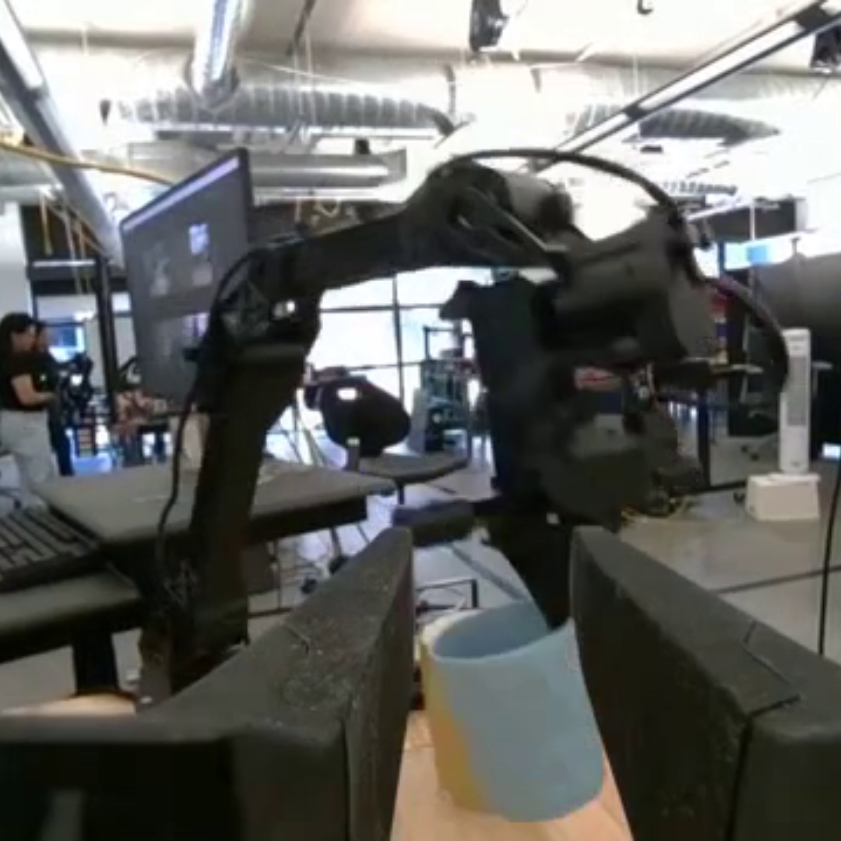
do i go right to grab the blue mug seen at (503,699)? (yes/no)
Yes
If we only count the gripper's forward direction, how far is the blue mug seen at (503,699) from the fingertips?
About 9.4 in
